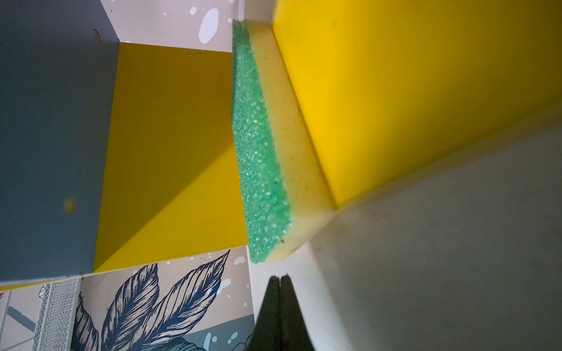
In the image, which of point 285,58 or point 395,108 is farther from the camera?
point 285,58

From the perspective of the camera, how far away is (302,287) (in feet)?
0.43

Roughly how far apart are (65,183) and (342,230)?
0.15 metres

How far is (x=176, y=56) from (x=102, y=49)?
0.06m

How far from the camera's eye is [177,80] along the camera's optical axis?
0.641ft

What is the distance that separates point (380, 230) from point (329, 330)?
0.226ft

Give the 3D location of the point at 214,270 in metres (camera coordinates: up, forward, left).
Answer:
(-0.220, 0.474, 0.158)

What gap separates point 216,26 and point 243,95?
34.7 centimetres

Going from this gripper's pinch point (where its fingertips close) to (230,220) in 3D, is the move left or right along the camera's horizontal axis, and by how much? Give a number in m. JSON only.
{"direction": "left", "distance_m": 0.040}

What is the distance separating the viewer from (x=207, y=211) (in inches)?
6.33

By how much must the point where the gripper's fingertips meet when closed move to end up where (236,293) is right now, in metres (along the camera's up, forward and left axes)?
(-0.217, 0.371, 0.103)

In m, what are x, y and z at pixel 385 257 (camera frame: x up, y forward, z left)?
(-0.025, 0.062, -0.033)

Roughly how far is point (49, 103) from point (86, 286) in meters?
0.49

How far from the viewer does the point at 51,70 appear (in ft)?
0.35

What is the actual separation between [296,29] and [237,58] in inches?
1.36

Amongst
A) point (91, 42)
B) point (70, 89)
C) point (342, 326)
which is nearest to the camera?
point (342, 326)

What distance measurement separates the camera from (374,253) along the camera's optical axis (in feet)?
0.22

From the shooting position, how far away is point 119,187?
0.15m

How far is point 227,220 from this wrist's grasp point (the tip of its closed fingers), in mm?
81

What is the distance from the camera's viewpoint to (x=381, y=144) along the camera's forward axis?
0.05 metres

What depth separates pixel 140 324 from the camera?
409mm

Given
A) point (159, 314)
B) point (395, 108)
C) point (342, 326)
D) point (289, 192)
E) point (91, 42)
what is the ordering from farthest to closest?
point (159, 314), point (91, 42), point (342, 326), point (289, 192), point (395, 108)

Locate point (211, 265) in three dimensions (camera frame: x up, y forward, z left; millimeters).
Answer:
(-210, 476, 166)

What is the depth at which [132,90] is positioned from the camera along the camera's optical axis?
18.0 centimetres

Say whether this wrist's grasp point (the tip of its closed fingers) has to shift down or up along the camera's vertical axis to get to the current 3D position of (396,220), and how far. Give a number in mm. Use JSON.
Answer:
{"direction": "up", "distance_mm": 37}

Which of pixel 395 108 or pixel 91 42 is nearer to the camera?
pixel 395 108

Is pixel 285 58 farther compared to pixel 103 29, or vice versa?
pixel 103 29
